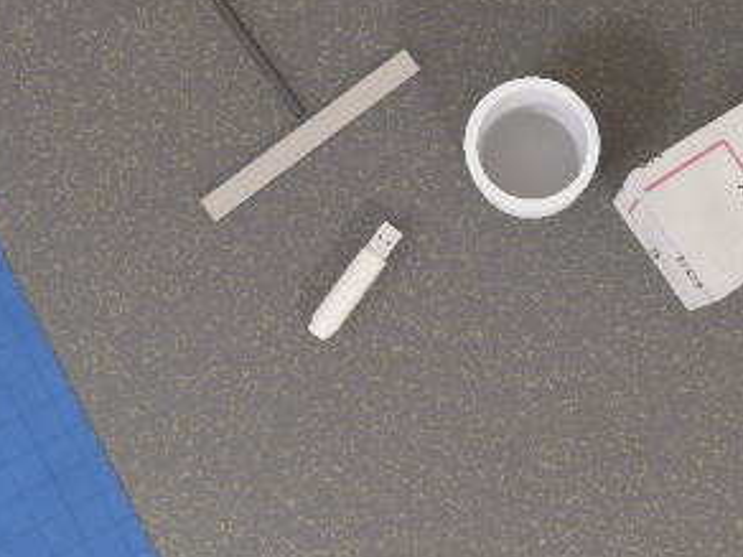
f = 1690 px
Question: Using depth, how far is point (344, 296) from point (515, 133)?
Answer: 8.8 centimeters

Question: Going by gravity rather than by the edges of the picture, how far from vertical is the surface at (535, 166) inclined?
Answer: 90°

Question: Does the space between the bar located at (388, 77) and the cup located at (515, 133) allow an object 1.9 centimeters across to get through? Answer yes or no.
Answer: Yes

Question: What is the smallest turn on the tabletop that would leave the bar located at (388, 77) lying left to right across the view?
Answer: 37°

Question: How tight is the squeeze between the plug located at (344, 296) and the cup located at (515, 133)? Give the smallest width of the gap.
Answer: 3.3 centimeters

